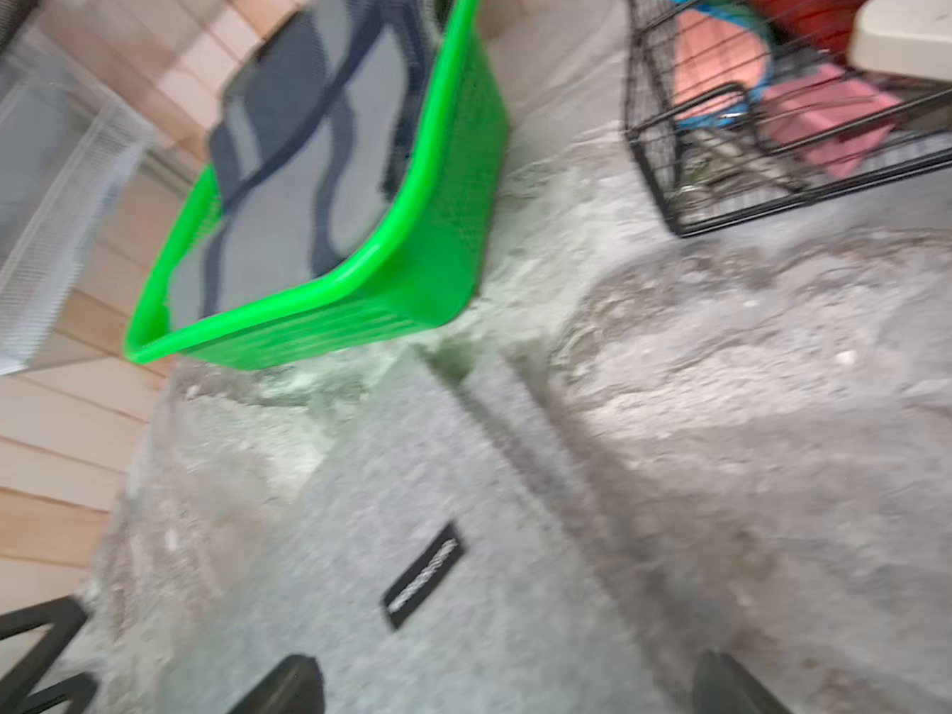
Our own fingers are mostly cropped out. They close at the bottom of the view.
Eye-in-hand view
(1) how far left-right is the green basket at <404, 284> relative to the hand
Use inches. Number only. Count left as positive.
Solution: 2.7
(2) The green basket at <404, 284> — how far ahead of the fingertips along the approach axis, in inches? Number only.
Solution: 8.9
